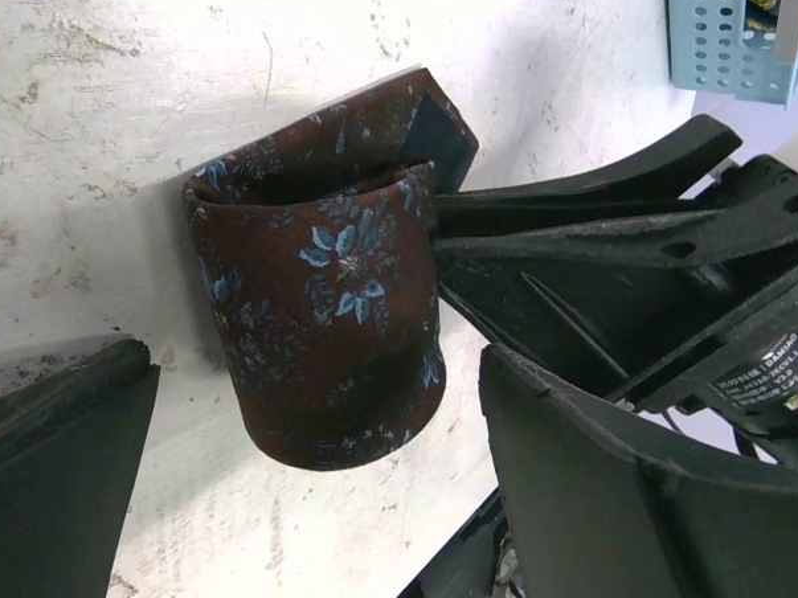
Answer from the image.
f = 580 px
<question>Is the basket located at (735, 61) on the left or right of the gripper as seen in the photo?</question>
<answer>The answer is right.</answer>
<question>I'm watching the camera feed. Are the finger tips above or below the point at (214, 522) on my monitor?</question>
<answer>The finger tips appear above the point at (214, 522) in the frame.</answer>
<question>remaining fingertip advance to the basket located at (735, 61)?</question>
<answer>Still 12.4 inches.</answer>
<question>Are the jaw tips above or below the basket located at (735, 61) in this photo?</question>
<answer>In the photo, the jaw tips are below the basket located at (735, 61).</answer>
